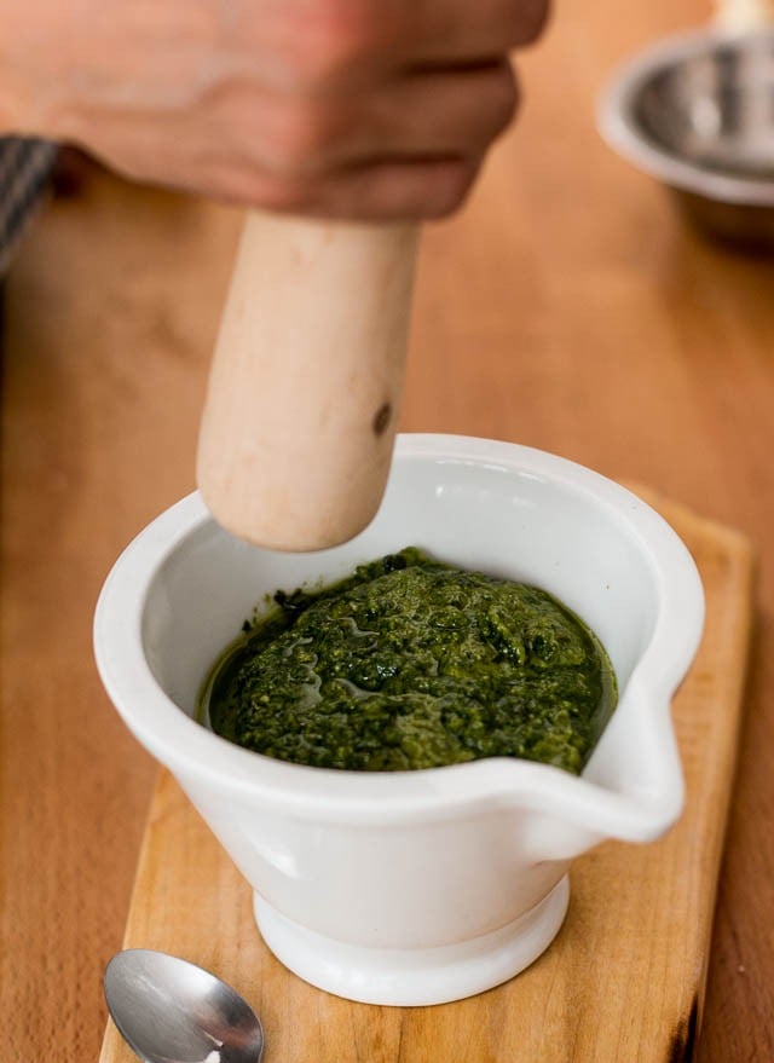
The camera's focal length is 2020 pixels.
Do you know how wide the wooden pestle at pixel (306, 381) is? 42 mm
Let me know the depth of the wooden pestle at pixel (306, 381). 447 mm
